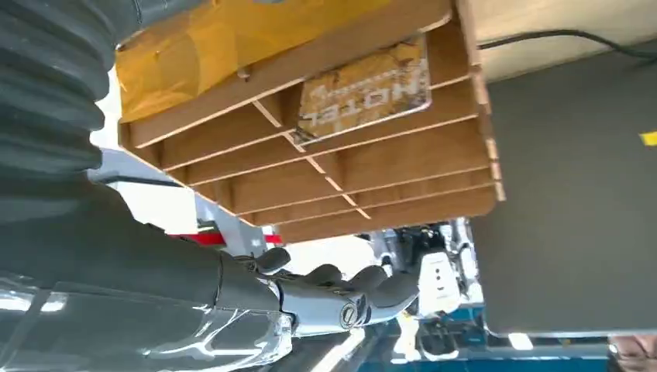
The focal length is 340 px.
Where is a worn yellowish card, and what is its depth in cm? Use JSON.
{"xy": [364, 90], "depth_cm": 12.8}
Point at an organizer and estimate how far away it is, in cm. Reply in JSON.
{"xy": [341, 163], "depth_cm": 24.8}
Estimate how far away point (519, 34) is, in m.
0.277
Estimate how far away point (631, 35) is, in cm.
28.7
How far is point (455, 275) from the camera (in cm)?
201.3
